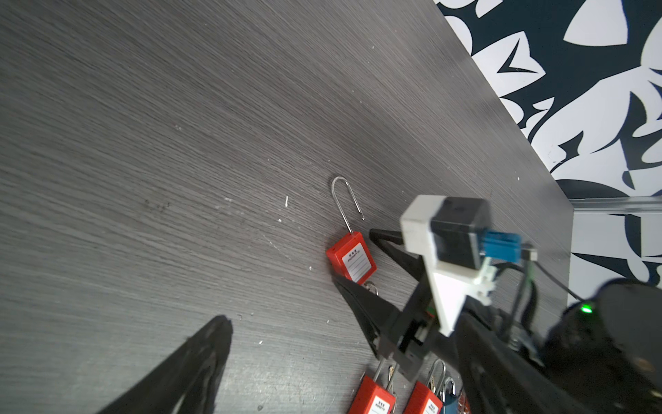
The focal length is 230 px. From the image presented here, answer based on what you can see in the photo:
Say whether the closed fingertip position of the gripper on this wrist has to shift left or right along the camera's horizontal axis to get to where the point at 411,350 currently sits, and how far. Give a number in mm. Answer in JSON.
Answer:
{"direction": "right", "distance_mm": 51}

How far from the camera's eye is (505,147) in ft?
1.616

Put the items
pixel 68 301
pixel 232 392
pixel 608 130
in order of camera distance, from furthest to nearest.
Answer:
pixel 608 130 > pixel 232 392 > pixel 68 301

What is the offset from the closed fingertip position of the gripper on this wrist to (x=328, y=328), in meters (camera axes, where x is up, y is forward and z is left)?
(-0.078, 0.150, 0.011)

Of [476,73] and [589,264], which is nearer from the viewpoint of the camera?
[476,73]

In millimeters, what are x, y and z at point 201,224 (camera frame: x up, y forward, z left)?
(-20, 186, 112)

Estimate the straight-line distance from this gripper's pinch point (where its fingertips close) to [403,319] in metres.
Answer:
0.099

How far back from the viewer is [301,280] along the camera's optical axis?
23.0cm

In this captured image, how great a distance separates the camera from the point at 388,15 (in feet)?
1.036

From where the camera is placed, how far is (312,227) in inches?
9.41

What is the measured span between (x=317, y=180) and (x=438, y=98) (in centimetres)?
25.7

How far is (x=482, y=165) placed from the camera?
1.428ft

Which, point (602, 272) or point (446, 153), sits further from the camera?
point (602, 272)

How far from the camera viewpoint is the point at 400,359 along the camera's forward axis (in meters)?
0.177

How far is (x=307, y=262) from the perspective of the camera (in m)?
0.234

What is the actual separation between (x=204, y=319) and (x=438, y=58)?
17.61 inches

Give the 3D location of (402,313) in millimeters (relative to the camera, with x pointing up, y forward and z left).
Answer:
(-82, 175, -47)

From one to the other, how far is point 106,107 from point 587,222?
1.126 metres

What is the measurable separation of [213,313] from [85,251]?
0.301 ft

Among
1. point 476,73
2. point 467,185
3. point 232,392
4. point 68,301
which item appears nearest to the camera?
point 68,301

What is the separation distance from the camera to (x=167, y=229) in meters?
0.174

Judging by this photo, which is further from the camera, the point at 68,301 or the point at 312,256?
the point at 312,256

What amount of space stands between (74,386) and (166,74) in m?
0.205

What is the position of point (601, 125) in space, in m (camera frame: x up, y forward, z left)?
(0.147, 0.502, -0.571)

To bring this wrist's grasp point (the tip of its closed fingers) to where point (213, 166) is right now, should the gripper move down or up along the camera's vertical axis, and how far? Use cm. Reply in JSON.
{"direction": "up", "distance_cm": 7.5}

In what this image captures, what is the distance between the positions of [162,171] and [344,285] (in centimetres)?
17.5

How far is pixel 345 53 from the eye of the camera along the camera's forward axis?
27.3 cm
